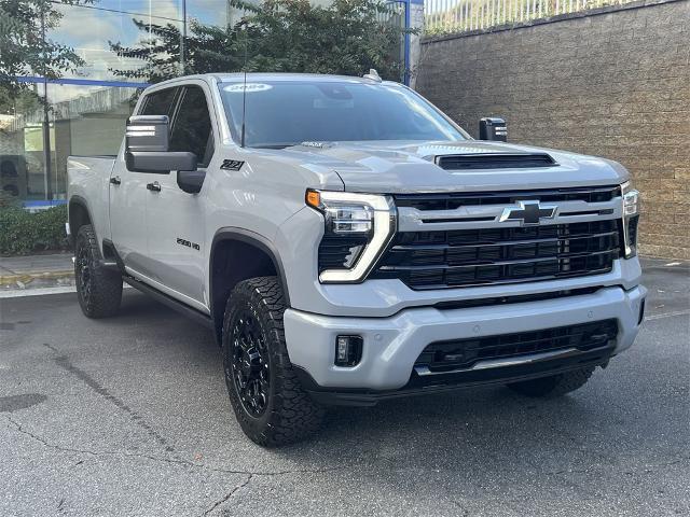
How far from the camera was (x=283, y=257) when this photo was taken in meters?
3.42

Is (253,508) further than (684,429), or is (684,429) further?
(684,429)

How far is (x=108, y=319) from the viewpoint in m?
6.92

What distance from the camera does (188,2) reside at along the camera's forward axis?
14078mm

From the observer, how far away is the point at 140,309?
736cm

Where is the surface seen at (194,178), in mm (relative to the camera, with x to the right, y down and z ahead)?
(-888, -475, 4391)

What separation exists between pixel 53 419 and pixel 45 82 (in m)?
10.3

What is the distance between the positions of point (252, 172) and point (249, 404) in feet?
3.95

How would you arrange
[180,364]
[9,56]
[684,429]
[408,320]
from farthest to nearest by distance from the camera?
1. [9,56]
2. [180,364]
3. [684,429]
4. [408,320]

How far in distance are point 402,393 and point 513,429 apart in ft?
3.79

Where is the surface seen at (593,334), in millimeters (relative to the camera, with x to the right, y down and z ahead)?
(1226, 375, 3666)

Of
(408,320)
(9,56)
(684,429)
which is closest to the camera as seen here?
(408,320)

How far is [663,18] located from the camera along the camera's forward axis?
1084 cm

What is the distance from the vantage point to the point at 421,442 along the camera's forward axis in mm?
3971

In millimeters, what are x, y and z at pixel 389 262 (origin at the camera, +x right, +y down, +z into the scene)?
(196, 17, 3252)

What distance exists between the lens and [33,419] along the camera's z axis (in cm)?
432

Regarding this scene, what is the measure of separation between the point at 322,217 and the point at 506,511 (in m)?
1.50

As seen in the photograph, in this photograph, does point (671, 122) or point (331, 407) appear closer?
point (331, 407)

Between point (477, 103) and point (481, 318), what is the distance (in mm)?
11308

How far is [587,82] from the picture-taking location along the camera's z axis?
11.9 metres

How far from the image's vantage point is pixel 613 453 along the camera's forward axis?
3828 mm

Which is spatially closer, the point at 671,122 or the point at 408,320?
the point at 408,320

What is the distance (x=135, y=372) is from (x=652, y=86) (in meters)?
8.98
